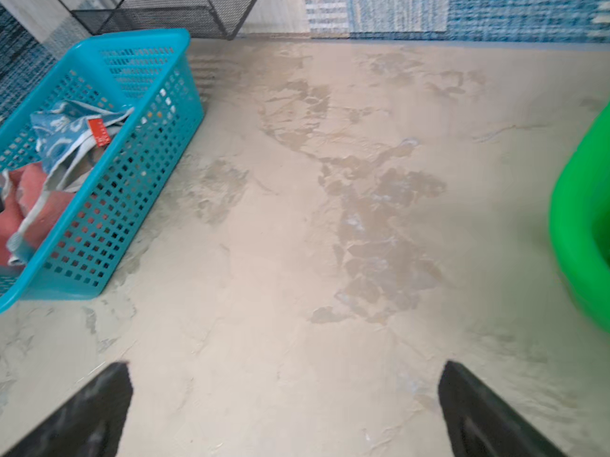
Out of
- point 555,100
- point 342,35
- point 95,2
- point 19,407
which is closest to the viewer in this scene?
point 555,100

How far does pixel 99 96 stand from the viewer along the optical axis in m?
0.500

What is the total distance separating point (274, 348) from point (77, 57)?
51.2 cm

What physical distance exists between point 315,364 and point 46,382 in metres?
0.302

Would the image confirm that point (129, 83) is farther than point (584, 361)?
Yes

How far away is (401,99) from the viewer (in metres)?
0.365

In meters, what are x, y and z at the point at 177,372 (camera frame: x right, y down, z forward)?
(-0.122, 0.127, 0.306)

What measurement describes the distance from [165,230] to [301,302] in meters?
0.198

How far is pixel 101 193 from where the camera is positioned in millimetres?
322

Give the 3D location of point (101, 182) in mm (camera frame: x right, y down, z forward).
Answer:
(-213, -45, 318)

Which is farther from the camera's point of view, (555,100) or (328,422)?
(555,100)

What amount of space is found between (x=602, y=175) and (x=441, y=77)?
22.2 centimetres

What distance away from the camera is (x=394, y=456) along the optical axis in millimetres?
237

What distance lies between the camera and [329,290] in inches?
11.70

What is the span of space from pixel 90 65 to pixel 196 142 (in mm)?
236

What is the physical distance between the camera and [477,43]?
37.1cm

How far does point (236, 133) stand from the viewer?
422mm

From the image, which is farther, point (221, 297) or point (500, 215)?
point (221, 297)

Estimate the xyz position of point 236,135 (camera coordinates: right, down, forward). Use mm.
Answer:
(-94, -119, 419)

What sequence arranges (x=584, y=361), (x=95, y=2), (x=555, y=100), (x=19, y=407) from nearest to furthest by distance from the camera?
(x=584, y=361) < (x=555, y=100) < (x=19, y=407) < (x=95, y=2)

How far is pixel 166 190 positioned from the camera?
413 mm

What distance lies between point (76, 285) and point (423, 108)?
0.416m

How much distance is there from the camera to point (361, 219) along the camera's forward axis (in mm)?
317
